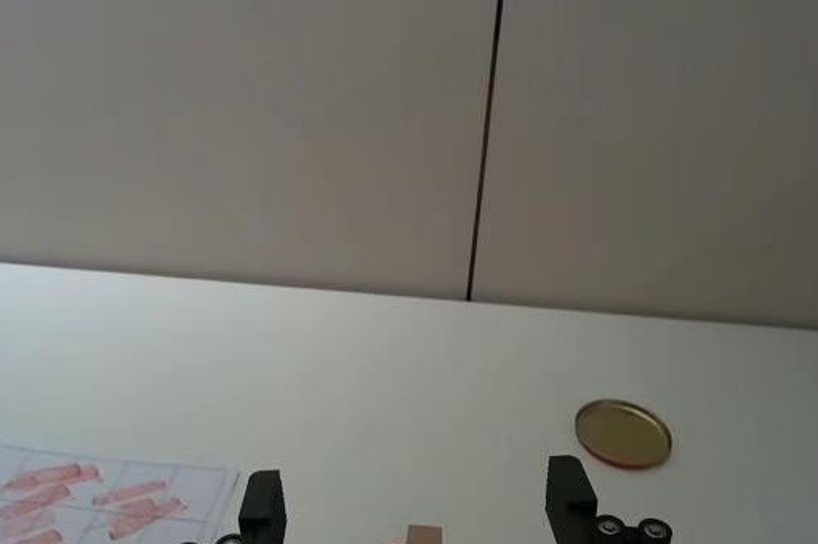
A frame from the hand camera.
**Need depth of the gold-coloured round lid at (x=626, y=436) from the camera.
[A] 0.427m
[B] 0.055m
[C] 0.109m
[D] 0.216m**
A

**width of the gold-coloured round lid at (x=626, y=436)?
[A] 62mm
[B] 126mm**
A

